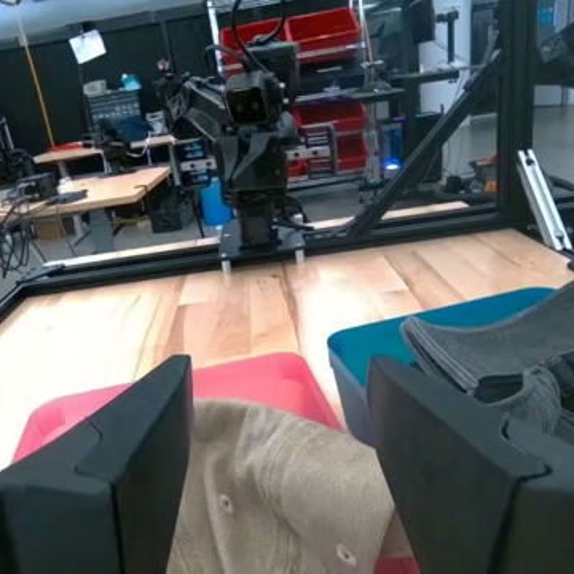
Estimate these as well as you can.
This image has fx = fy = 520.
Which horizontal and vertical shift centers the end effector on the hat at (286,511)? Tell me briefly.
Slide 1.0 cm to the right and 9.7 cm down.
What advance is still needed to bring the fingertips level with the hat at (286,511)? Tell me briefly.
Estimated 6.7 cm.
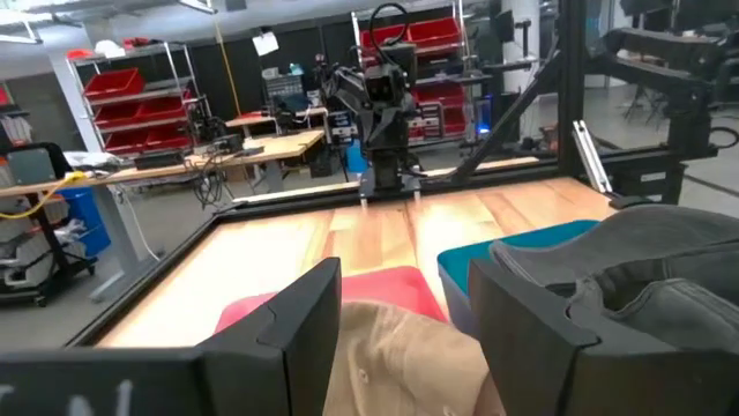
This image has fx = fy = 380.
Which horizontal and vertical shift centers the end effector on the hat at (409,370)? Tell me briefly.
Slide 1.0 cm to the right and 9.6 cm down.
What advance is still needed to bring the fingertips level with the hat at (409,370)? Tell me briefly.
Estimated 6.6 cm.
